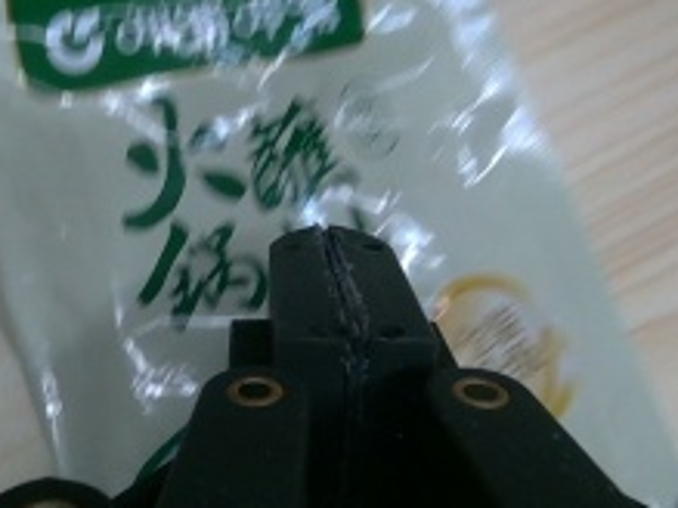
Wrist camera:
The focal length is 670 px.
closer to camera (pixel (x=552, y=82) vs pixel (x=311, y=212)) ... pixel (x=311, y=212)
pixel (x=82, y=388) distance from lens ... 117 millimetres
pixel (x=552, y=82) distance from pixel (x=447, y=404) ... 101 millimetres
